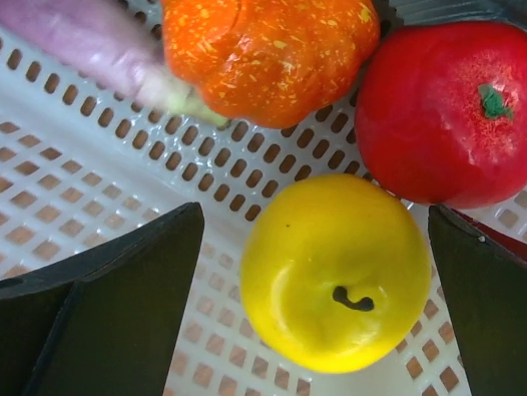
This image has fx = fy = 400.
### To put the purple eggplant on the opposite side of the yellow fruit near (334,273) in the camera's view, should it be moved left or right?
right

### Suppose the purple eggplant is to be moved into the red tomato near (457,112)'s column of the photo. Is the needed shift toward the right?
yes

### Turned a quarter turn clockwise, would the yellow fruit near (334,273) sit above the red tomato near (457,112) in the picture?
yes

